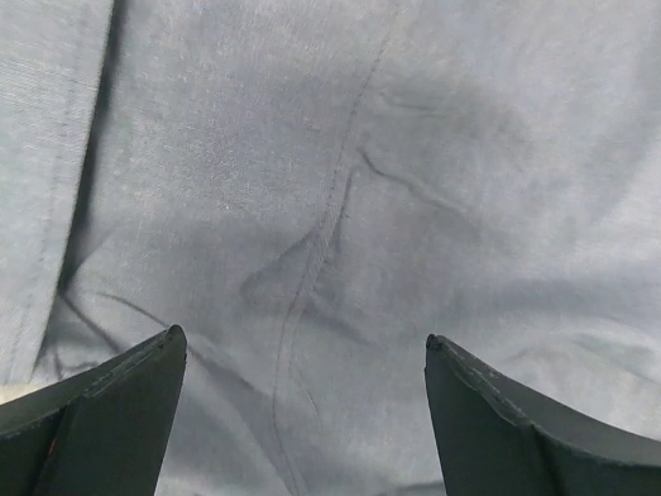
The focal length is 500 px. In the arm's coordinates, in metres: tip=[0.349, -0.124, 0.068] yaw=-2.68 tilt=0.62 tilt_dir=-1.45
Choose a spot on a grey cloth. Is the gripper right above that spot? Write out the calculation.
Grey cloth: pixel (345, 167)
Spot straight below the gripper: (278, 287)
Error right in the picture ≈ 0.027 m
Error up in the picture ≈ 0.047 m
Picture right, in the arm's axes = (cos(yaw), sin(yaw)) = (cos(-2.68), sin(-2.68)) = (-0.895, -0.445)
Picture up, in the arm's axes = (-sin(yaw), cos(yaw)) = (0.445, -0.895)
Move = error right × picture right + error up × picture up = 0.027 × (-0.895, -0.445) + 0.047 × (0.445, -0.895) = (-0.003, -0.054) m
Goal = tip + move = (0.349, -0.124) + (-0.003, -0.054) = (0.346, -0.178) m
Distance to move = √((-0.003)² + (-0.054)²) = 0.054 m
Lined up (within 0.02 m)? 0.054 ≥ 0.02, so no
